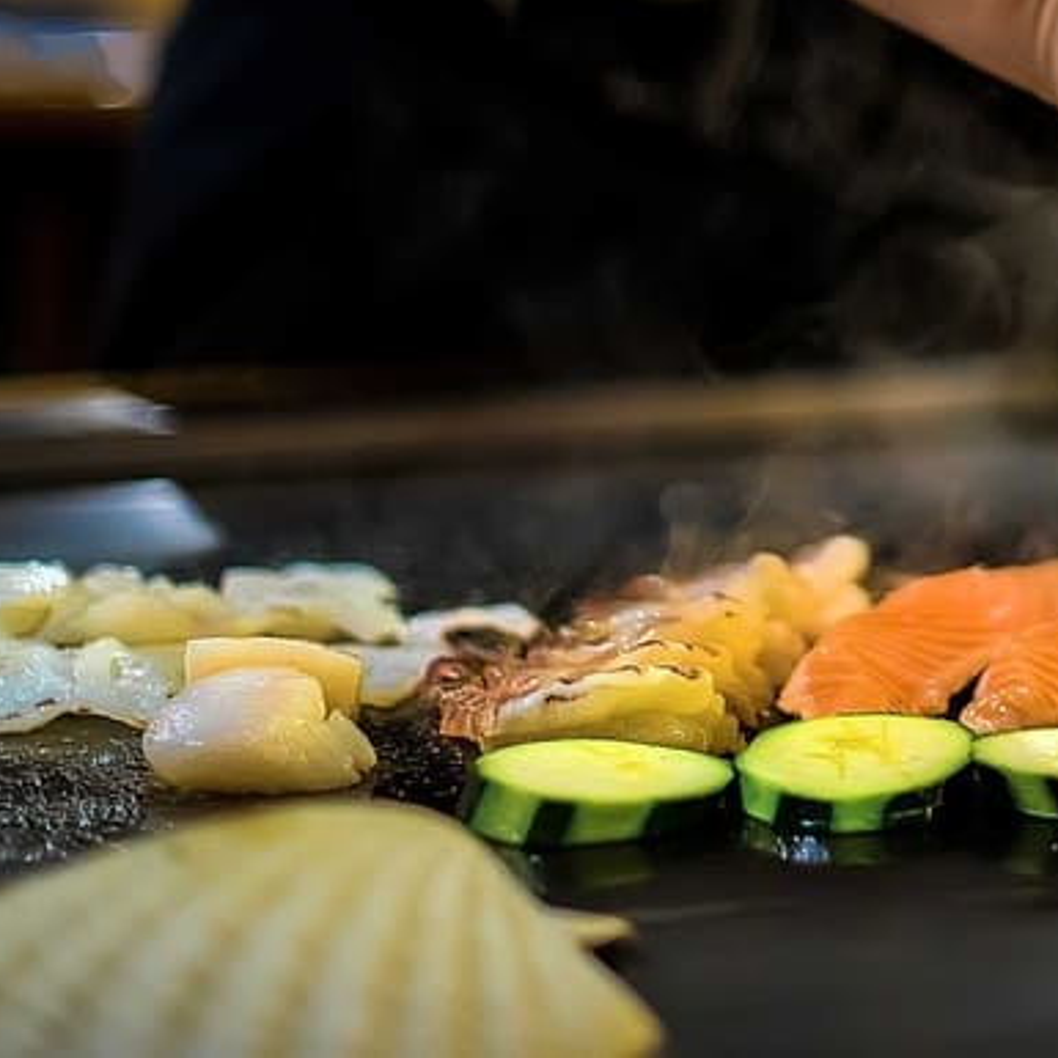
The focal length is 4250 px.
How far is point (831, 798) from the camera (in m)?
0.779
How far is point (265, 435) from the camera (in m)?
1.044
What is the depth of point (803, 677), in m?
0.853
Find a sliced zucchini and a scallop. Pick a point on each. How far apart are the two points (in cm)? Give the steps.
Sliced zucchini: pixel (592, 792), depth ≈ 77.2 cm
Scallop: pixel (256, 737), depth ≈ 79.6 cm
Gap across the image ≈ 6.6 cm
Depth gap = 79.6 - 77.2 = 2.4 cm
Distance = √(gap across the image² + depth gap²) = √(6.6² + 2.4²) = 7.0 cm
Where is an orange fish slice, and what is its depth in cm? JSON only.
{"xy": [932, 638], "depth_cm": 87.7}
